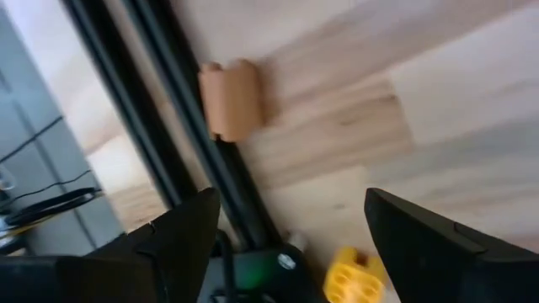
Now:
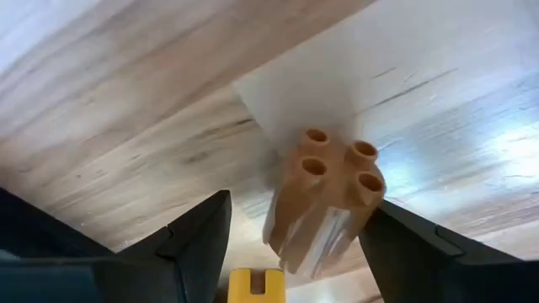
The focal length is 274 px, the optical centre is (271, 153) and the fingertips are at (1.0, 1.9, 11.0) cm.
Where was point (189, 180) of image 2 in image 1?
[339, 139]
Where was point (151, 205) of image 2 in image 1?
[311, 155]
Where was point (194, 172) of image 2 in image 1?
[344, 133]
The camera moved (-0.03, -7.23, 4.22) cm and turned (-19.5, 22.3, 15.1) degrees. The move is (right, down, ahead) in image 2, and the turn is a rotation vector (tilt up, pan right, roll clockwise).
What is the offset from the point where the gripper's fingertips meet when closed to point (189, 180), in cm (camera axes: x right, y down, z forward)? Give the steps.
Match in image 1: (339, 139)
Lens distortion: small
Without the rotation = (339, 139) rotated by (19.5, -22.3, -15.1) degrees = (212, 37)
Shift in y = 37 - 180 = -143 px
Pixels from centre = 37 - 153 = -116 px
Depth = (focal length · move down - pixels from centre · move ahead) / shift = (274 · (-7.23) - (-116) · 4.22) / (-143) = (-1981.02 - (-489.52)) / (-143) = -1491.5 / (-143) = 10.4 cm
Right of the camera = (x - centre x) · depth / focal length = (189 - 271) · 10.4 / 274 = -3.1 cm
Down from the camera = (y - centre y) · depth / focal length = (180 - 153) · 10.4 / 274 = 1.0 cm
Offset = (right, down, depth) - fingertips = (-3.1, 1.0, 10.4) - (1.0, 1.9, 11.0) = (-4.1, -0.9, -0.6) cm
Between the fingers? maybe
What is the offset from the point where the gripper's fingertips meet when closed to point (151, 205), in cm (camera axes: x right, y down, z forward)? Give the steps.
Match in image 1: (311, 155)
Lens distortion: small
Without the rotation = (311, 155) rotated by (19.5, -22.3, -15.1) degrees = (188, 60)
Shift in y = 60 - 205 = -145 px
Pixels from centre = 60 - 153 = -93 px
Depth = (focal length · move down - pixels from centre · move ahead) / shift = (274 · (-7.23) - (-93) · 4.22) / (-145) = (-1981.02 - (-392.46)) / (-145) = -1588.56 / (-145) = 11.0 cm
Right of the camera = (x - centre x) · depth / focal length = (151 - 271) · 11.0 / 274 = -4.8 cm
Down from the camera = (y - centre y) · depth / focal length = (205 - 153) · 11.0 / 274 = 2.1 cm
Offset = (right, down, depth) - fingertips = (-4.8, 2.1, 11.0) - (1.0, 1.9, 11.0) = (-5.8, 0.2, 0.0) cm
Between the fingers? no
